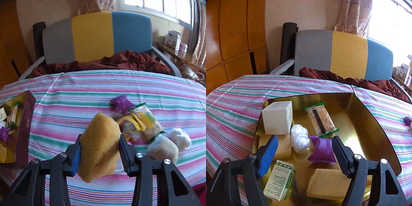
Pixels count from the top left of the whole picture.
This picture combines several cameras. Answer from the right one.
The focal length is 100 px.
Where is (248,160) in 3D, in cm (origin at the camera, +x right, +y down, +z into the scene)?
(-5.2, 4.8, 6.0)

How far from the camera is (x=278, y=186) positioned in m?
0.101

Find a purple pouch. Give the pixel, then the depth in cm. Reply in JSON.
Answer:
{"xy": [322, 149], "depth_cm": 15.6}

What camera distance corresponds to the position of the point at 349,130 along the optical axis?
9.29 inches

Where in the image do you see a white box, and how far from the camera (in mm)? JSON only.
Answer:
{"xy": [276, 119], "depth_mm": 169}

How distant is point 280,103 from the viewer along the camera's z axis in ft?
0.704

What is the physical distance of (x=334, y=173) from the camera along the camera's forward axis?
0.106 meters

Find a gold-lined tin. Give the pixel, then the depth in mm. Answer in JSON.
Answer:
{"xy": [376, 126], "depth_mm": 191}

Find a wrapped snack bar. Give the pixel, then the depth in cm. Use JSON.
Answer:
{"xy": [321, 120], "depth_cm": 23.7}

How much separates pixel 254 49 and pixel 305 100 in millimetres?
1086

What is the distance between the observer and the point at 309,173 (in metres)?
0.151

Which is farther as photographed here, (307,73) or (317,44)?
(317,44)

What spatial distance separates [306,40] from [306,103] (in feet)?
2.787

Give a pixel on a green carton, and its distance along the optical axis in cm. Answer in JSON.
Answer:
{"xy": [280, 182], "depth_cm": 10.6}

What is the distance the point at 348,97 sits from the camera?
0.973ft

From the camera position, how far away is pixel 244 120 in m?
0.255

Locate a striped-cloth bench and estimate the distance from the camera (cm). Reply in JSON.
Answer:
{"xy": [231, 104], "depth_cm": 31.4}

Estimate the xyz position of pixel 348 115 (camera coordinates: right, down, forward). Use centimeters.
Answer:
(12.1, 3.7, 27.9)

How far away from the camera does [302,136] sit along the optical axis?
0.581 feet

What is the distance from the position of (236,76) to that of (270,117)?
0.887 meters

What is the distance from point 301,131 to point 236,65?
3.093ft

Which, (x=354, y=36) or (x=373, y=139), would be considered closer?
(x=373, y=139)

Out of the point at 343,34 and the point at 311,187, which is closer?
the point at 311,187
